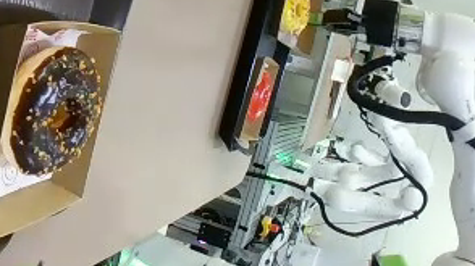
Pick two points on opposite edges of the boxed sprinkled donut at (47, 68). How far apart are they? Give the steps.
True size ≈ 14.8 cm
Opposite edges: (11, 233), (58, 22)
Size in the image = √((58 − 11)² + (233 − 22)²) = 216 px
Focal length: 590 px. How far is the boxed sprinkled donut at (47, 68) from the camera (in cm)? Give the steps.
Distance = focal length × true size ÷ size in the image = 590 × 14.8 ÷ 216 = 40.4 cm
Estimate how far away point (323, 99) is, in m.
2.70
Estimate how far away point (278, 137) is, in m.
2.82
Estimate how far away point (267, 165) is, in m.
2.67
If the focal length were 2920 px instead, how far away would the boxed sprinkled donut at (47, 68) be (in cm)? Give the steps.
Distance = focal length × true size ÷ size in the image = 2920 × 14.8 ÷ 216 = 200.1 cm
